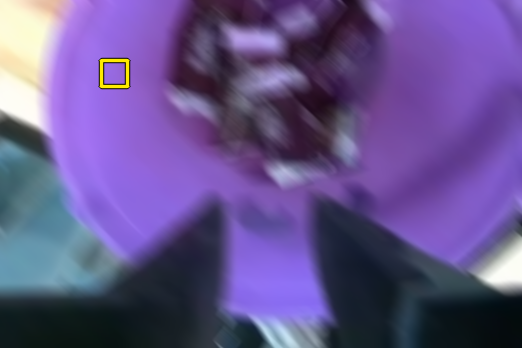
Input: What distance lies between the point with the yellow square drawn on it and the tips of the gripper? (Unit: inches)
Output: Roughly 3.1 inches.
